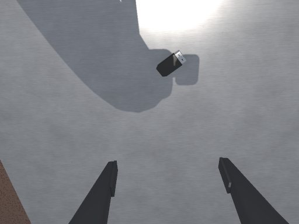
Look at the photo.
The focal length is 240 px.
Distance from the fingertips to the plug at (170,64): 269 millimetres.
